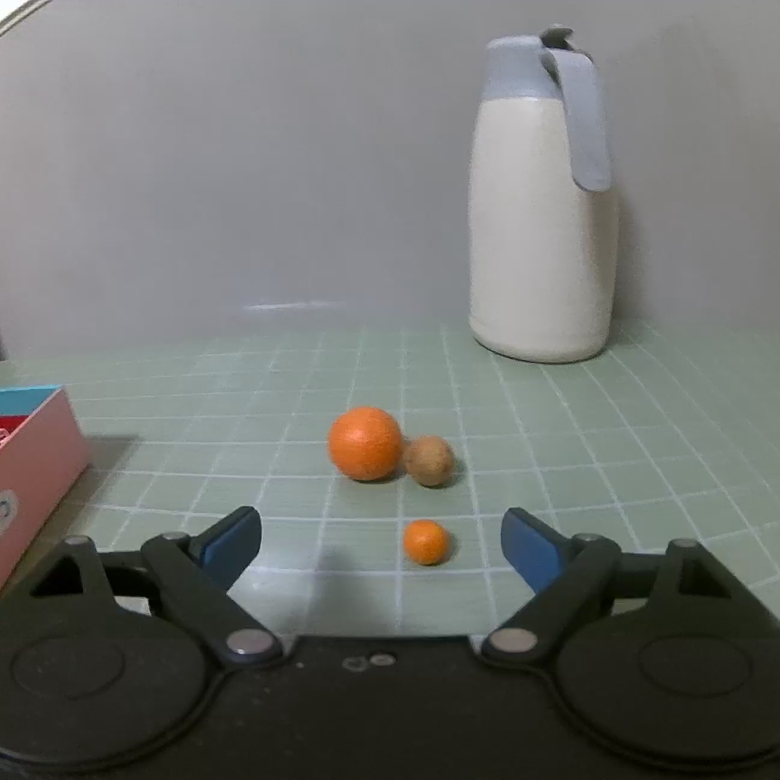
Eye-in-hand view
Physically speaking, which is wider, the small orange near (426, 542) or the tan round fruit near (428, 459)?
the tan round fruit
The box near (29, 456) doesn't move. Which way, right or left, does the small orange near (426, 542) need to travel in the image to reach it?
left
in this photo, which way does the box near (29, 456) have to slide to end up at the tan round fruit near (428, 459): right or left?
right
